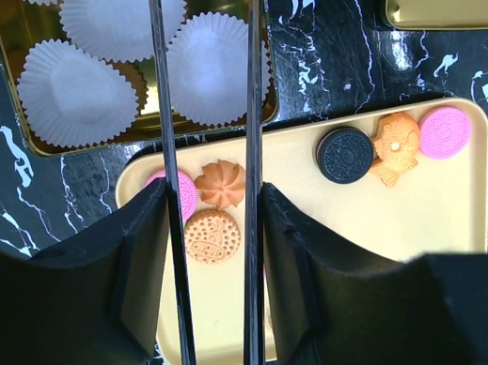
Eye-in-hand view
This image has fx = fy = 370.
[request] If I tell a helper to swap the round dotted cookie near (212, 233) with the orange fish-shaped cookie near (398, 139), in which direction would they carry the round dotted cookie near (212, 233) across the image, left or right?
[reply] Right.
[request] Imagine looking back at the camera from the far side of the scene. Would the round dotted cookie near (212, 233) be on your left or right compared to the orange fish-shaped cookie near (398, 139)?
[reply] Right.
